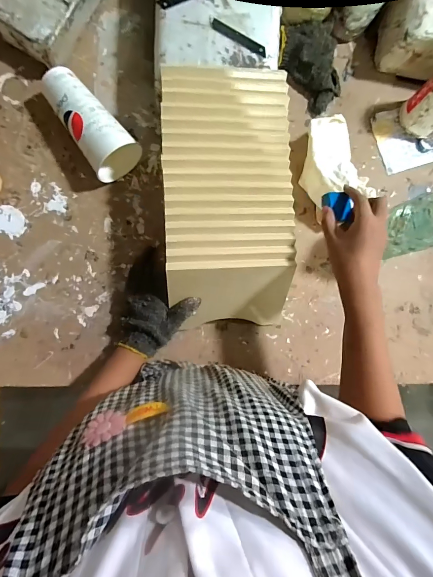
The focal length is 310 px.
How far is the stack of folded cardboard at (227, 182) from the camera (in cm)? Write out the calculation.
Edge pixels: (223, 67), (234, 319)
Real size: about 41.1 cm
Size in pixels = sqrt((234 - 223)^2 + (319 - 67)^2) = 252 px
Depth = focal length * real size / size in pixels = 310 * 41.1 / 252 = 50.6 cm
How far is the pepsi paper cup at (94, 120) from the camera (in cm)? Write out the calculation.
Edge pixels: (56, 66), (127, 173)
Real size: about 20.7 cm
Size in pixels = sqrt((127 - 56)^2 + (173 - 66)^2) = 128 px
Depth = focal length * real size / size in pixels = 310 * 20.7 / 128 = 50.1 cm
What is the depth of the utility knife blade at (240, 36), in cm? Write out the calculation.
Edge pixels: (211, 22), (266, 54)
Real size: about 9.9 cm
Size in pixels = sqrt((266 - 211)^2 + (54 - 22)^2) = 64 px
Depth = focal length * real size / size in pixels = 310 * 9.9 / 64 = 48.0 cm
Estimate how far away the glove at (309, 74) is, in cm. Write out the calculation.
Edge pixels: (305, 21), (313, 117)
Real size: about 17.5 cm
Size in pixels = sqrt((313 - 305)^2 + (117 - 21)^2) = 96 px
Depth = focal length * real size / size in pixels = 310 * 17.5 / 96 = 56.5 cm
